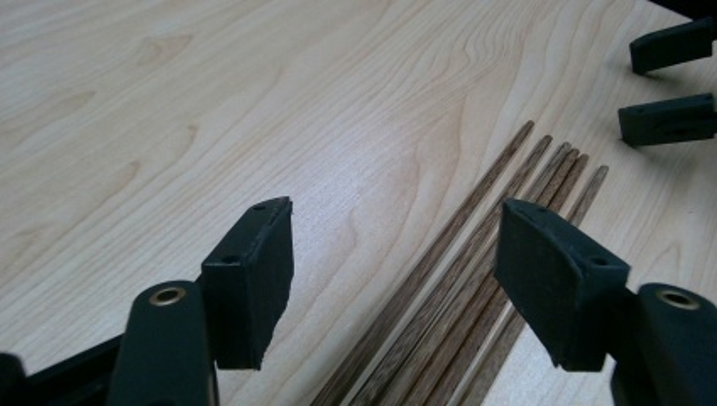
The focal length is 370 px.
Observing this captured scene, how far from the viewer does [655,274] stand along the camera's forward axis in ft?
0.77

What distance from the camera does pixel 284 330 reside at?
17.9cm

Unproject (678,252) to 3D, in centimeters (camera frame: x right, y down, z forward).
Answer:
(21.3, 3.3, 24.3)

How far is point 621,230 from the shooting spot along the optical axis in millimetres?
253

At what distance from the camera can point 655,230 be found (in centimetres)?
25.3

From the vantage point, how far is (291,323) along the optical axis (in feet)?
0.59

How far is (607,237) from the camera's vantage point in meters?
0.25

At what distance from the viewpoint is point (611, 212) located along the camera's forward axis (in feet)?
0.86

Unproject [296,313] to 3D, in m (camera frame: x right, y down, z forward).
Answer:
(-0.031, 0.056, 0.185)

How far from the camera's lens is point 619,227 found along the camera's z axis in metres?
0.26

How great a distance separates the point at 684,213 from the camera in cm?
25.9
